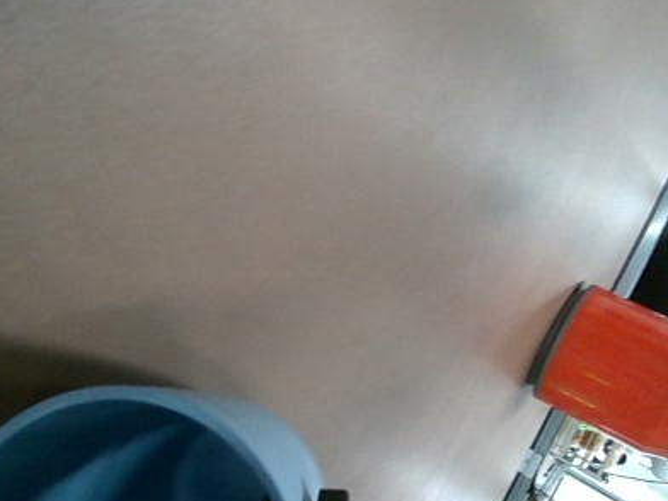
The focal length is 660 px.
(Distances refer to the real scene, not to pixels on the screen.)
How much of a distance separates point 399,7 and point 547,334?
722mm

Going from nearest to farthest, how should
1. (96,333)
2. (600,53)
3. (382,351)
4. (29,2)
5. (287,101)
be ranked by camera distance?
(29,2) < (96,333) < (287,101) < (382,351) < (600,53)

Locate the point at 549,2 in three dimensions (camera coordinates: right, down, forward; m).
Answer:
(0.115, -0.132, 0.359)

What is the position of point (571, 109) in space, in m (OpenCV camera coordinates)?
(0.176, -0.104, 0.494)

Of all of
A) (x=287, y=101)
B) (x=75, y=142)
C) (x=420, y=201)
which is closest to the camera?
(x=75, y=142)

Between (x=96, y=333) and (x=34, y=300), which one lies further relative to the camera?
(x=96, y=333)

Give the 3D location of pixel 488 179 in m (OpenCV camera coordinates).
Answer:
(0.092, -0.042, 0.398)

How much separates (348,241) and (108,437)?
0.438 feet

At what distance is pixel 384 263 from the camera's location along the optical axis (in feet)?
1.052

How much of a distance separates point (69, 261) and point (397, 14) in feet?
0.475

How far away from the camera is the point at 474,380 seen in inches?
24.32

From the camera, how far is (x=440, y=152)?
1.052 ft

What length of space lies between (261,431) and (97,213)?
0.066 metres

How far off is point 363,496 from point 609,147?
440mm

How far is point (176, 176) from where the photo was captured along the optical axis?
179 millimetres

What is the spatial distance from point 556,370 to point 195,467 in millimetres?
711

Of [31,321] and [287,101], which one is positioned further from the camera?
[287,101]

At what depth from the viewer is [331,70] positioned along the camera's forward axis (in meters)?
0.218

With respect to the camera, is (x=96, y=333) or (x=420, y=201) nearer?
(x=96, y=333)

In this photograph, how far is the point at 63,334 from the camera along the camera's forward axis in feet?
0.551

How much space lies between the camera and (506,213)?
0.467 metres

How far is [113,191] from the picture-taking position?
0.163m

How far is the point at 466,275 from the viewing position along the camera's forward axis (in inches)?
17.53
